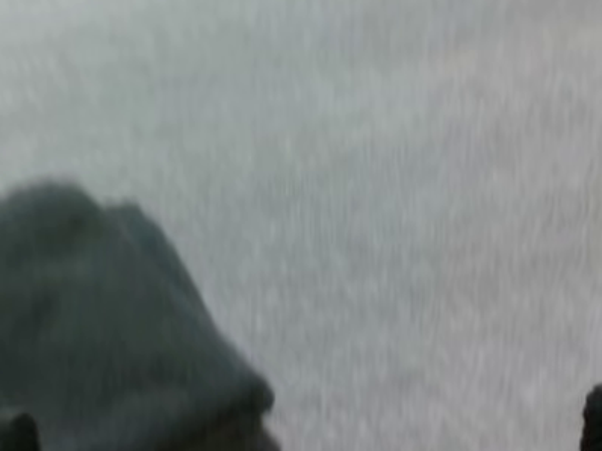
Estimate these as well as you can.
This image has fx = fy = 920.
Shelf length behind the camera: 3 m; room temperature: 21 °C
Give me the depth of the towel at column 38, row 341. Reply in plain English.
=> The towel at column 38, row 341 lies at roughly 32.7 centimeters from the camera.
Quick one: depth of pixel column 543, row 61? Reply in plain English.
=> The range from the camera to pixel column 543, row 61 is 50.1 centimeters.
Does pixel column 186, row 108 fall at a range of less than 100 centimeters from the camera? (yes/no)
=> Yes.
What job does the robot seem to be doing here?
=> It seems to be handling or reaching for a piece of cloth, though the blurry photo doesn't make the exact task clear.
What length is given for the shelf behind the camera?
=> 3 m
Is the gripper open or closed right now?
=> It looks open, with the dark tips far apart at the two lower corners.
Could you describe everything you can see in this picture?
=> The photo is blurry and shows a dark grey-green, cloth-like item at the lower left, lying against a plain pale grey surface. Small dark shapes, probably the gripper's tips, poke in at the bottom left and bottom right corners. The rest of the view is empty.
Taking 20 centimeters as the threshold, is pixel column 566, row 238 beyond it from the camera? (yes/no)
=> Yes.
